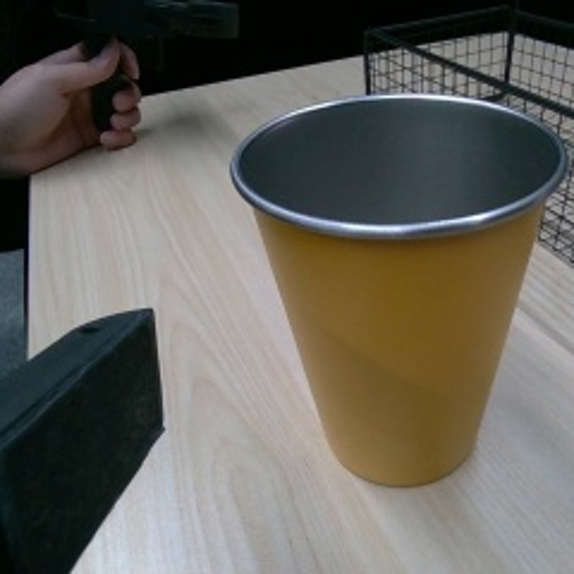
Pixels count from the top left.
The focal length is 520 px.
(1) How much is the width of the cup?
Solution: 7.1 cm
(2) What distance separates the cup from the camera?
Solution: 11.7 cm
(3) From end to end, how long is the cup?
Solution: 10.7 cm
